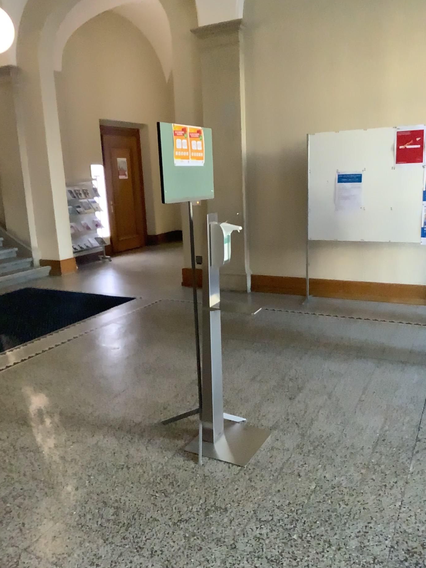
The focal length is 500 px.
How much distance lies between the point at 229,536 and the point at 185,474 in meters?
0.51

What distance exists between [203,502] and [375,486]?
2.79ft

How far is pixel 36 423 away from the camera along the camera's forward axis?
321 centimetres

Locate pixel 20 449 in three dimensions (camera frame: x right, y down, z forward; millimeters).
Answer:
(-1125, 964, 2918)

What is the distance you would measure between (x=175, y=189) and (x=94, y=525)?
171cm

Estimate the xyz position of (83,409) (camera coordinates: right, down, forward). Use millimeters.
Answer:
(-881, 852, 3381)

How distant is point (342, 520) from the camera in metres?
2.23

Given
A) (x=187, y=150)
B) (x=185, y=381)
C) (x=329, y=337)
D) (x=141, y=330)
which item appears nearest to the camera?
(x=187, y=150)

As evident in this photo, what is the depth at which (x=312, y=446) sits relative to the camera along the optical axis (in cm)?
282

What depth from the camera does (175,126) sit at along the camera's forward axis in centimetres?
264

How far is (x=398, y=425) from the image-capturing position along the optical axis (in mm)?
2996

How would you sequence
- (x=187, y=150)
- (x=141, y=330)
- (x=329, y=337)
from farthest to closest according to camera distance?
(x=141, y=330) → (x=329, y=337) → (x=187, y=150)

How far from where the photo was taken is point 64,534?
2215 millimetres

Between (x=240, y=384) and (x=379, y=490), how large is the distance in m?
1.39

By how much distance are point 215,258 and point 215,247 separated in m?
0.06

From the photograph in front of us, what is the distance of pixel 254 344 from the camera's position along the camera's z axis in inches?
175

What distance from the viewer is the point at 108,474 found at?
104 inches

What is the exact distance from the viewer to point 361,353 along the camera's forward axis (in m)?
4.17

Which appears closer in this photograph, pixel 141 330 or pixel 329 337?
pixel 329 337

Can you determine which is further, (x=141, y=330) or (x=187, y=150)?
(x=141, y=330)

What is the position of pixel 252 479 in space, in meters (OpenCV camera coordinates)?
(0.20, 1.00, 2.55)

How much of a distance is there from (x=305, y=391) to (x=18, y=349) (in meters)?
2.65

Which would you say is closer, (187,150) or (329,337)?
(187,150)
